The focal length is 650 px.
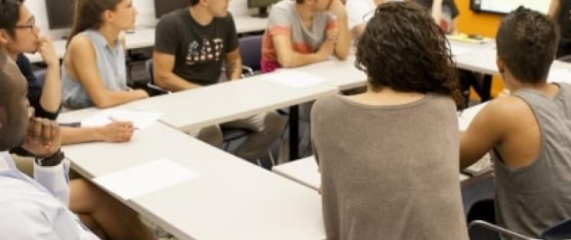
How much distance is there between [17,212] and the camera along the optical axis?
116cm

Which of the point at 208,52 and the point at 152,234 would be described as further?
the point at 208,52

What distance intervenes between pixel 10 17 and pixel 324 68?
70.0 inches

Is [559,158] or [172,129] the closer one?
[559,158]

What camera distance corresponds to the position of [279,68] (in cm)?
384

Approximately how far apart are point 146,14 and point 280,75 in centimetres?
222

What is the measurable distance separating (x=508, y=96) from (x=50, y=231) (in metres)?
1.37

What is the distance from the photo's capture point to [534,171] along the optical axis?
74.4 inches

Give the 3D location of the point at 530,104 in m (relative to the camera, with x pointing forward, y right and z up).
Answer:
(1.87, 0.69, 0.05)

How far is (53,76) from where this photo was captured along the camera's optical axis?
8.79 feet

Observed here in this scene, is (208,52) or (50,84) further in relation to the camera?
(208,52)

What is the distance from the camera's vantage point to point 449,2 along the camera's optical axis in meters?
4.64

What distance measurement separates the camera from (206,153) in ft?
7.54

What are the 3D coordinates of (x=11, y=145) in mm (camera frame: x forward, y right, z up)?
(1303, -552, -51)

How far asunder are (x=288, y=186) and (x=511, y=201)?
67cm

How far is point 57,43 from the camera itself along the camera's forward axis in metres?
4.69

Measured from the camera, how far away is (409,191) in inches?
58.6

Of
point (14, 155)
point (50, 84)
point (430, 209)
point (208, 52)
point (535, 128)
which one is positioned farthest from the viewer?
point (208, 52)

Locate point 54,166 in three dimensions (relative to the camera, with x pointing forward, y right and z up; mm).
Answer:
(1749, -624, -126)

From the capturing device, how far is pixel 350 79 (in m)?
3.45

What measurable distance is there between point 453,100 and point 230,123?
1997 mm

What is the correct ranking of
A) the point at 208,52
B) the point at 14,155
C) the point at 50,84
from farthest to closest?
the point at 208,52 → the point at 50,84 → the point at 14,155

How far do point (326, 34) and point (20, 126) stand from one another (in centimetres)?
279
